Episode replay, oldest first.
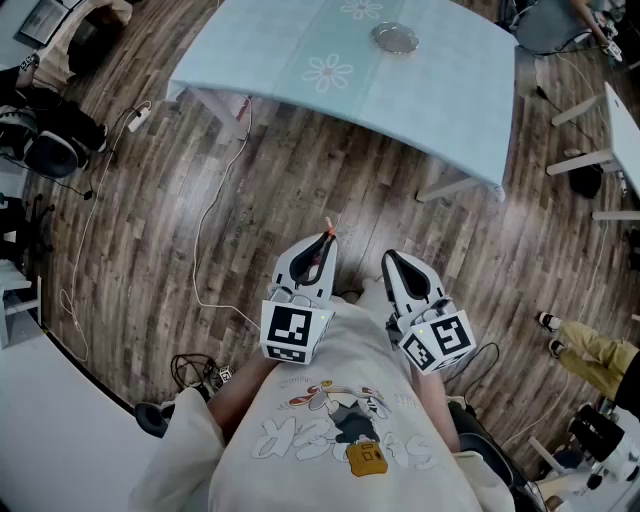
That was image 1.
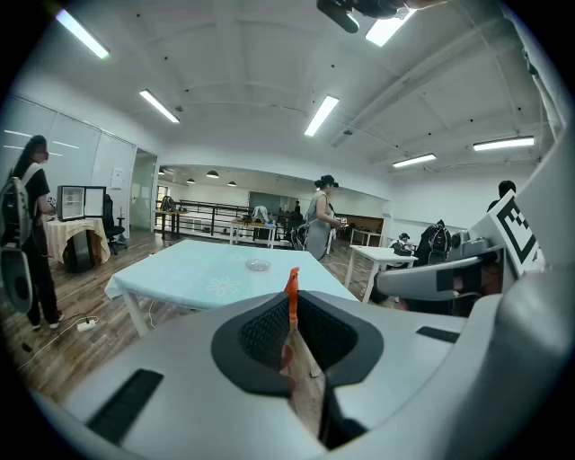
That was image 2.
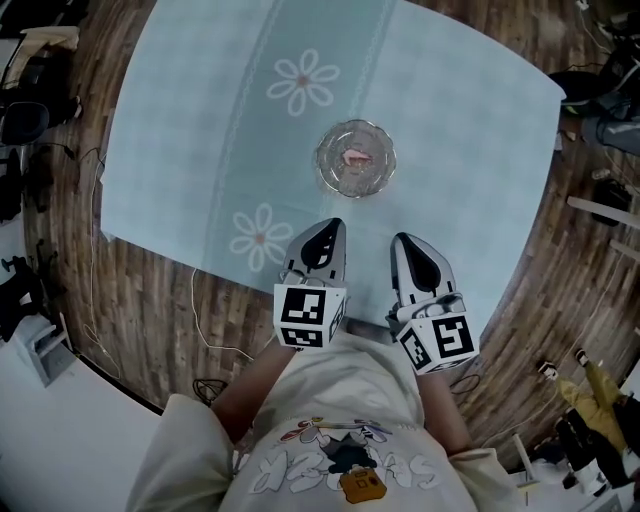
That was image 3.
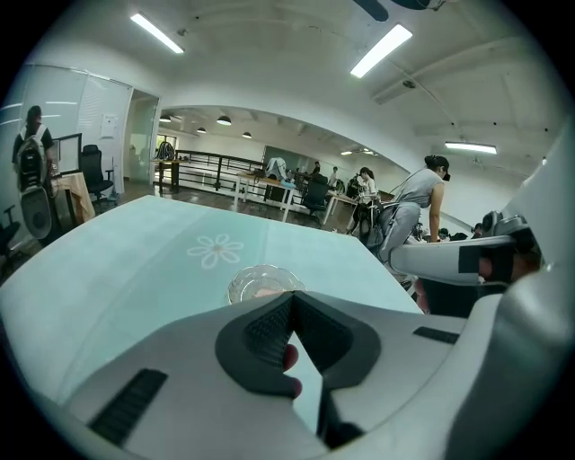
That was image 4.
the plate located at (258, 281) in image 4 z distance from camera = 29 centimeters
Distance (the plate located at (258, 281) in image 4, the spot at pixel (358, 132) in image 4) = 377 centimeters
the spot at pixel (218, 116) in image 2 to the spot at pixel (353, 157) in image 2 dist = 428 centimeters
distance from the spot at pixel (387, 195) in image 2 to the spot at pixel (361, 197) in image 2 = 112 centimeters
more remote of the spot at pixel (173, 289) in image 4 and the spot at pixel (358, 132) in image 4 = the spot at pixel (358, 132) in image 4
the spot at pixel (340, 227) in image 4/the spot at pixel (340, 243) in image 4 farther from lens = the spot at pixel (340, 227) in image 4
